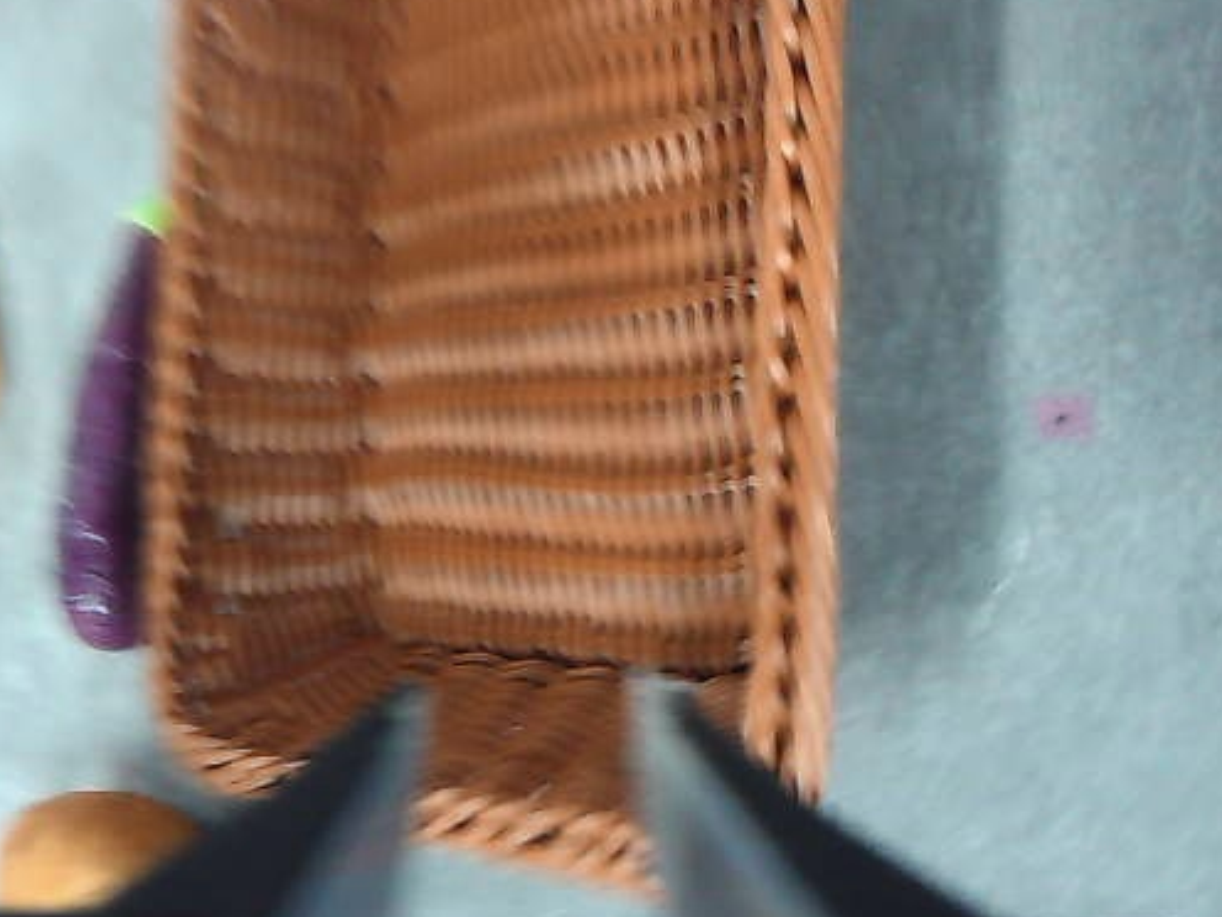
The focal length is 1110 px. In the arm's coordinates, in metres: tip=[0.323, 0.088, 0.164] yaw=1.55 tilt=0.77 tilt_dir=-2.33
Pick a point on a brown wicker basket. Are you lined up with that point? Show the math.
Brown wicker basket: at (491, 422)
Going straight down, the gripper lands at: (949, 696)
Offset right in the picture ≈ -0.112 m
Offset up in the picture ≈ 0.069 m
Picture right, in the arm's axes = (cos(yaw), sin(yaw)) = (cos(1.55), sin(1.55)) = (0.021, 1.000)
Picture up, in the arm's axes = (-sin(yaw), cos(yaw)) = (-1.000, 0.021)
Move = offset right × picture right + offset up × picture up = -0.112 × (0.021, 1.000) + 0.069 × (-1.000, 0.021) = (-0.071, -0.111) m
Target = tip + move = (0.323, 0.088) + (-0.071, -0.111) = (0.252, -0.023) m
Distance to move = √((-0.071)² + (-0.111)²) = 0.132 m
Lined up (within 0.02 m)? 0.132 ≥ 0.02, so no
